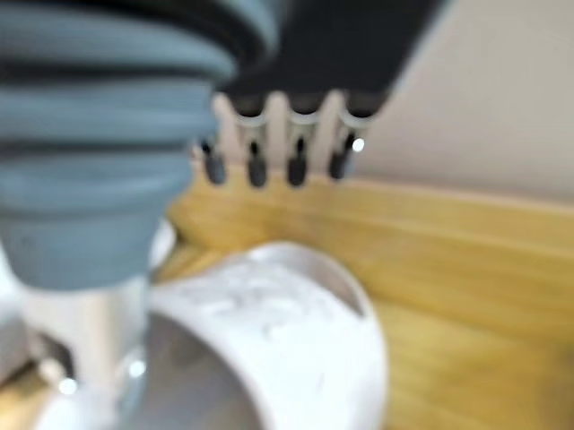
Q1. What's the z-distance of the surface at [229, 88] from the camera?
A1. Approximately 7.9cm.

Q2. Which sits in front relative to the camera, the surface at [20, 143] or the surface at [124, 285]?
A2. the surface at [20, 143]

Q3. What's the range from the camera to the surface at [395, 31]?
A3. Maybe 6.3cm.

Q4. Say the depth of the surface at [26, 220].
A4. I'd estimate 4.9cm.

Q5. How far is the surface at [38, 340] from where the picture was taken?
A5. Estimated at 7.0cm.

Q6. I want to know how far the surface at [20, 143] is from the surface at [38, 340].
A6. roughly 5.4cm

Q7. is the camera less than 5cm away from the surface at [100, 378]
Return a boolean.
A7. False

